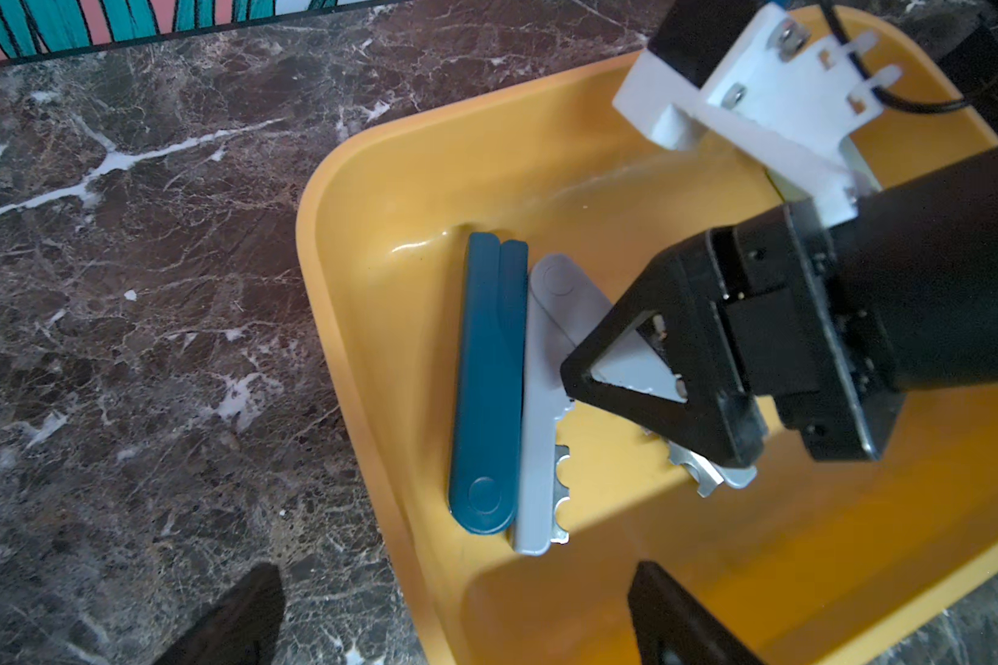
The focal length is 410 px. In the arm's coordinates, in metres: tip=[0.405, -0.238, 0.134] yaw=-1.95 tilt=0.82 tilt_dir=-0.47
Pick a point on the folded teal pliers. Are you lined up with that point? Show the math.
Folded teal pliers: pixel (487, 390)
Where the gripper would land if it went straight down: (433, 544)
Offset right in the picture ≈ 0.024 m
Offset up in the picture ≈ 0.064 m
Picture right, in the arm's axes = (cos(yaw), sin(yaw)) = (cos(-1.95), sin(-1.95)) = (-0.370, -0.929)
Picture up, in the arm's axes = (-sin(yaw), cos(yaw)) = (0.929, -0.370)
Move = offset right × picture right + offset up × picture up = 0.024 × (-0.370, -0.929) + 0.064 × (0.929, -0.370) = (0.051, -0.046) m
Goal = tip + move = (0.405, -0.238) + (0.051, -0.046) = (0.456, -0.284) m
Length of the move = √(0.051² + (-0.046)²) = 0.069 m
Lined up (within 0.02 m)? 0.069 ≥ 0.02, so no
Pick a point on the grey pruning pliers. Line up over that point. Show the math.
Grey pruning pliers: pixel (540, 409)
Where the gripper would land if it went straight down: (433, 544)
Offset right in the picture ≈ 0.051 m
Offset up in the picture ≈ 0.057 m
Picture right, in the arm's axes = (cos(yaw), sin(yaw)) = (cos(-1.95), sin(-1.95)) = (-0.370, -0.929)
Picture up, in the arm's axes = (-sin(yaw), cos(yaw)) = (0.929, -0.370)
Move = offset right × picture right + offset up × picture up = 0.051 × (-0.370, -0.929) + 0.057 × (0.929, -0.370) = (0.034, -0.068) m
Goal = tip + move = (0.405, -0.238) + (0.034, -0.068) = (0.439, -0.306) m
Length of the move = √(0.034² + (-0.068)²) = 0.076 m
Lined up before moving (within 0.02 m)? 0.076 ≥ 0.02, so no
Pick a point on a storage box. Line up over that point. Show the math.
Storage box: pixel (386, 187)
Where the gripper would land if it went straight down: (433, 544)
Offset right in the picture ≈ -0.027 m
Offset up in the picture ≈ 0.154 m
Picture right, in the arm's axes = (cos(yaw), sin(yaw)) = (cos(-1.95), sin(-1.95)) = (-0.370, -0.929)
Picture up, in the arm's axes = (-sin(yaw), cos(yaw)) = (0.929, -0.370)
Move = offset right × picture right + offset up × picture up = -0.027 × (-0.370, -0.929) + 0.154 × (0.929, -0.370) = (0.153, -0.032) m
Goal = tip + move = (0.405, -0.238) + (0.153, -0.032) = (0.558, -0.270) m
Length of the move = √(0.153² + (-0.032)²) = 0.156 m
Lined up before moving (within 0.02 m)? 0.156 ≥ 0.02, so no
